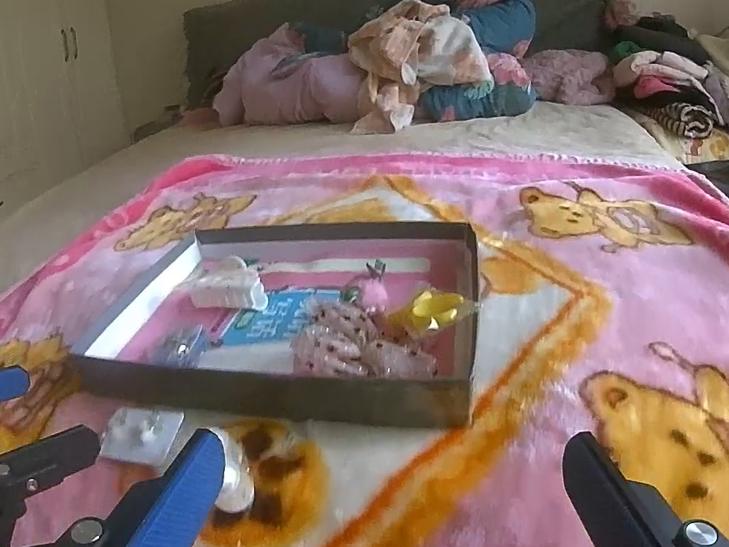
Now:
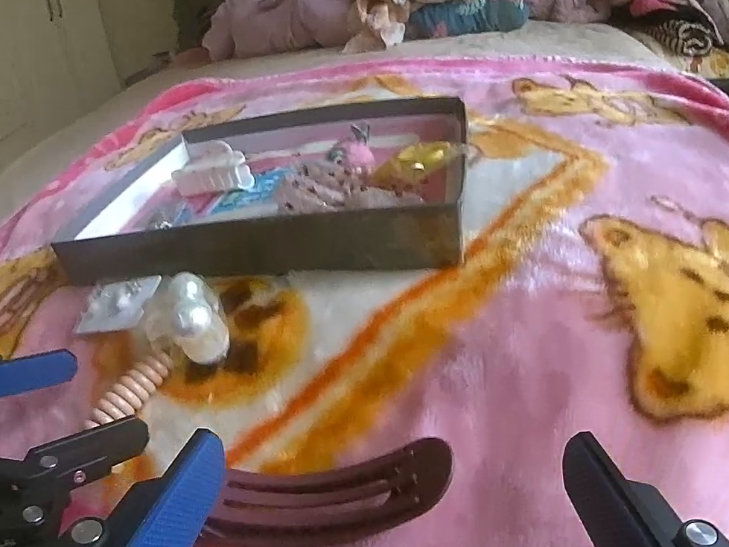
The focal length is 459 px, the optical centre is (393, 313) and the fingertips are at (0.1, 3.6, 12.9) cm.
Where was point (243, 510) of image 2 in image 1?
out of view
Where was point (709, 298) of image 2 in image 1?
[692, 463]
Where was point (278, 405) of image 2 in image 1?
out of view
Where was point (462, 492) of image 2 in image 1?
out of view
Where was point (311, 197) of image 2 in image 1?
[330, 357]
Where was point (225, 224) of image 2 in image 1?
[246, 375]
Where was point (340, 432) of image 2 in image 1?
out of view
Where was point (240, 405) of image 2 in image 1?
out of view
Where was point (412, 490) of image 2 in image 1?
out of view
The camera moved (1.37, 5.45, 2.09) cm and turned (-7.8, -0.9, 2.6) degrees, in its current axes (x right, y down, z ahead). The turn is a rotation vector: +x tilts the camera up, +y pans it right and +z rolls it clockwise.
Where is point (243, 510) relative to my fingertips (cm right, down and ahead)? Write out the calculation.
In image 1: out of view, so can't triangulate
Depth ≈ 14.6 cm
Right of the camera ≈ -5.3 cm
Down from the camera ≈ 7.0 cm
Offset = (right, down, depth) - fingertips = (-5.3, 7.0, 14.6) - (0.1, 3.6, 12.9) = (-5.4, 3.4, 1.7) cm
Between the fingers? no
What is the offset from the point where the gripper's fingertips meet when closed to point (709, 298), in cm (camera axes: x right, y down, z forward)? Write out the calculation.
In image 1: (692, 463)
Lens distortion: too large to triangulate
Depth ≈ 19.1 cm
Right of the camera ≈ 15.9 cm
Down from the camera ≈ -0.8 cm
Offset = (right, down, depth) - fingertips = (15.9, -0.8, 19.1) - (0.1, 3.6, 12.9) = (15.8, -4.4, 6.2) cm
Between the fingers? no
